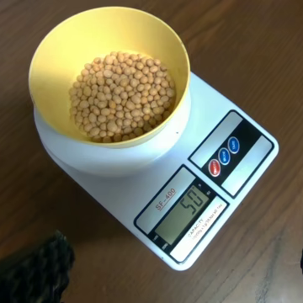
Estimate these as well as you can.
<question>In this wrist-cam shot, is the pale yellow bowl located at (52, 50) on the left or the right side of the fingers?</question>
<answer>Left.</answer>
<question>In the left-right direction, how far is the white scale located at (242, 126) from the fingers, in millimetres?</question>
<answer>51 mm right.</answer>
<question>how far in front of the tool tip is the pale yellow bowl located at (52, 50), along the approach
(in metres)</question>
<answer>~0.158 m.</answer>
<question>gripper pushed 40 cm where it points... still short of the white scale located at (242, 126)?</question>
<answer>No.</answer>
